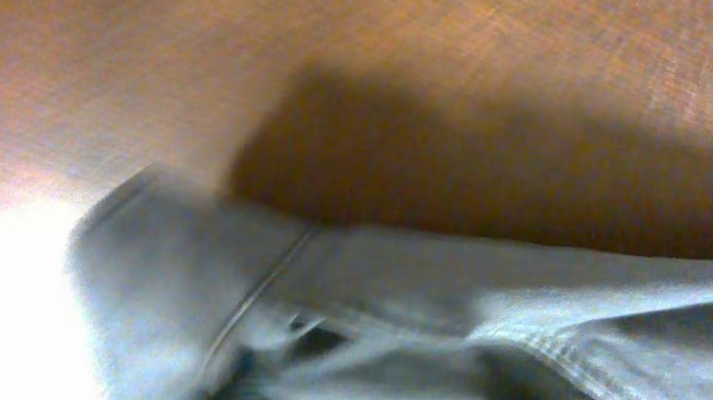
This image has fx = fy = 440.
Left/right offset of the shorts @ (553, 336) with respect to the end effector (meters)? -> 0.058 m right.
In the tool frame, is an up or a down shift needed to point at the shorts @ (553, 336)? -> Down.
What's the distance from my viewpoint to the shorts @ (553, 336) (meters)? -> 0.143 m.
